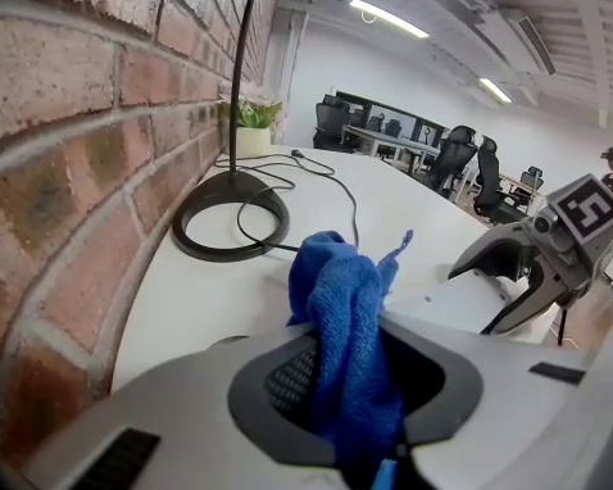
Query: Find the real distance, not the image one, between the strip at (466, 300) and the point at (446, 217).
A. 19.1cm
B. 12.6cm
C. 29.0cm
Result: C
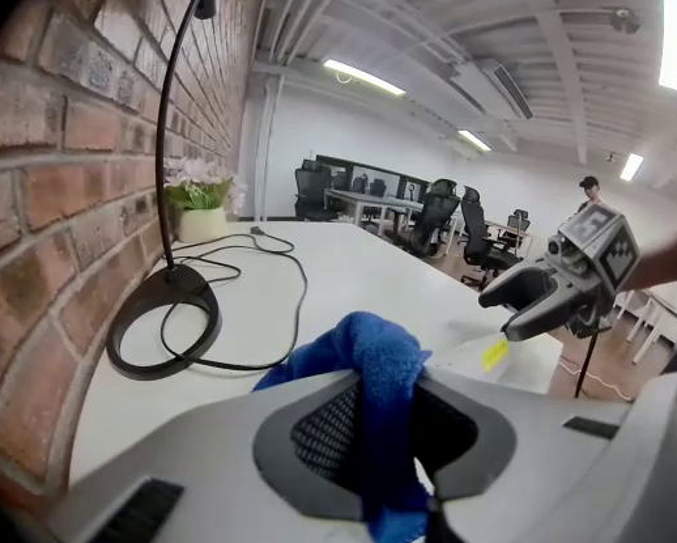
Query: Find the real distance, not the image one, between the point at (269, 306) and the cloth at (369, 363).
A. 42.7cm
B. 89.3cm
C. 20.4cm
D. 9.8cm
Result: C
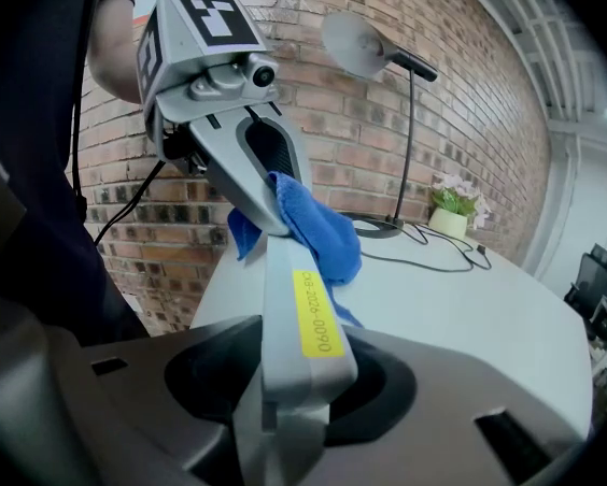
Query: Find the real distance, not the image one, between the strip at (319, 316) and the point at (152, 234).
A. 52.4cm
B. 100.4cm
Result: A
